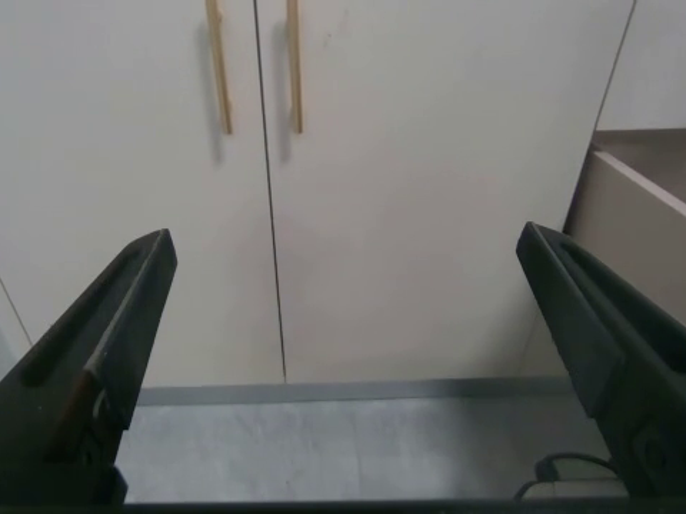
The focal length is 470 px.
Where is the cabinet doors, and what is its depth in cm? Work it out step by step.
Pixel: (416, 186)
Endpoints: (273, 191), (572, 191)
Apparent size = 572 - 273 = 299 px
Physical size ~ 37.6 cm
Depth = focal length * physical size / apparent size = 470 * 37.6 / 299 = 59.1 cm
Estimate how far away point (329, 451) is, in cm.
81.2
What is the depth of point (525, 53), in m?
0.496
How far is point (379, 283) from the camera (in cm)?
67.1
